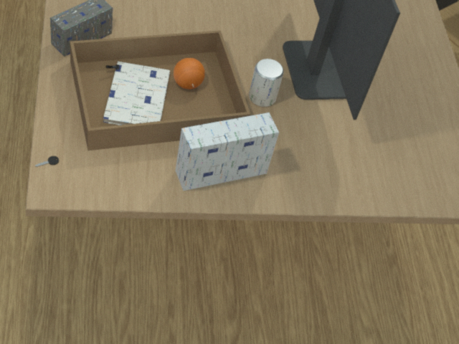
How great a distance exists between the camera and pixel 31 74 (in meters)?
3.078

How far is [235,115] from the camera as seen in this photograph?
1953 millimetres

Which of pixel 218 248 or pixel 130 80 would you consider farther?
pixel 218 248

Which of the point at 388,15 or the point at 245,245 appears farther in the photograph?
the point at 245,245

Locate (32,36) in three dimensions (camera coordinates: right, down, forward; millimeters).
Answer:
(-794, -545, 3202)

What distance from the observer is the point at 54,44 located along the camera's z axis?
210.0cm

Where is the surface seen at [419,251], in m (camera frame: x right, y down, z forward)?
(0.678, 0.283, 2.837)

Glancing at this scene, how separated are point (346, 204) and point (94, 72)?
736mm

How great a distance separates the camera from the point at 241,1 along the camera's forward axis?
2.328 metres

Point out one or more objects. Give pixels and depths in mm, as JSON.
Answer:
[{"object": "box", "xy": [225, 150], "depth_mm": 1811}]

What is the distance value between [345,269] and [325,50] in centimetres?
93.3

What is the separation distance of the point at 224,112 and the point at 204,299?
79.2 cm

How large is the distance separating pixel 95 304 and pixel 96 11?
95.9 cm

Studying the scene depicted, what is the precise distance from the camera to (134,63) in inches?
83.05

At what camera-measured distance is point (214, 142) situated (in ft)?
5.838

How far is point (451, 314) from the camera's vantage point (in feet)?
8.850

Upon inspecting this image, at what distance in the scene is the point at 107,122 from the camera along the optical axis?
197.2cm

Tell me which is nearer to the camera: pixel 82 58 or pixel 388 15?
pixel 388 15
